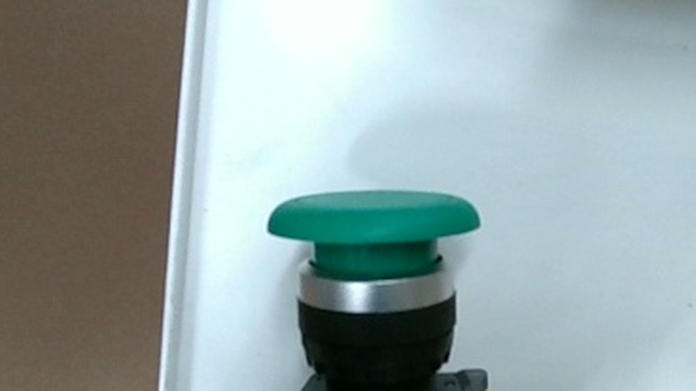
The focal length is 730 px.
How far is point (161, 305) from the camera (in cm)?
25.1
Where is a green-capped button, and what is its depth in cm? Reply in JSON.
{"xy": [365, 233], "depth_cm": 13.3}
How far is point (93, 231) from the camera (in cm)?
24.6
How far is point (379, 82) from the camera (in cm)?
19.9
